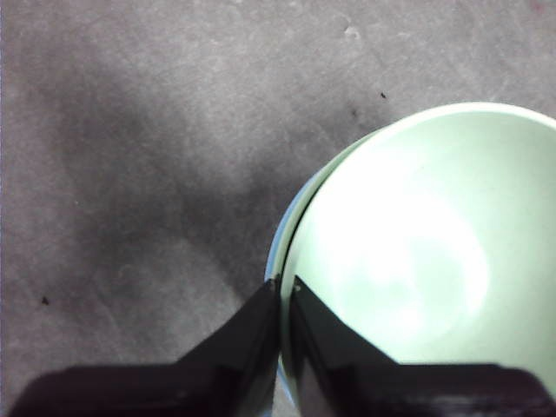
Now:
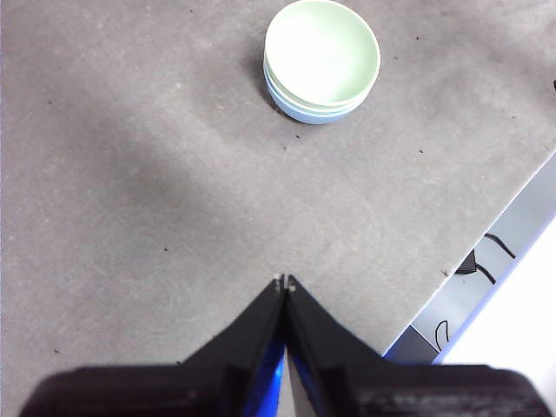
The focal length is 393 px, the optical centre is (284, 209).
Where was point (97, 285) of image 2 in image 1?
out of view
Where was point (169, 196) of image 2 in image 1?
[85, 168]
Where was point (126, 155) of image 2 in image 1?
[4, 52]
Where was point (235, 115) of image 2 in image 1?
[266, 24]
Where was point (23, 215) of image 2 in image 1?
out of view
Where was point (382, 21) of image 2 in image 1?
out of view
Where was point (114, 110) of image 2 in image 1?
out of view
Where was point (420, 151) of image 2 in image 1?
out of view
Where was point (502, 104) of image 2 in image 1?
out of view
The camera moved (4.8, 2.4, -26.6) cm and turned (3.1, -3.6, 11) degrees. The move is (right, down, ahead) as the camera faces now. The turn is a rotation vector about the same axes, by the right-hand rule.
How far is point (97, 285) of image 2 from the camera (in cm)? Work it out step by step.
Same point in image 1: out of view, so can't triangulate
Depth by eye ≈ 43.2 cm
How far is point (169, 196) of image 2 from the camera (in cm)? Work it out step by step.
Same point in image 1: (85, 168)
Lens distortion: small
Corrected for the turn = (85, 168) rotated by (-3.1, 3.6, -11) degrees = (113, 225)
Parallax in x = 113 - 169 = -56 px
Pixels from centre = 113 - 284 = -171 px
Depth = (focal length * move right - pixels from centre * move ahead) / parallax = (393 * 4.8 - (-171) * (-26.6)) / (-56) = (1886.4 - 4548.6) / (-56) = -2662.2 / (-56) = 47.5 cm
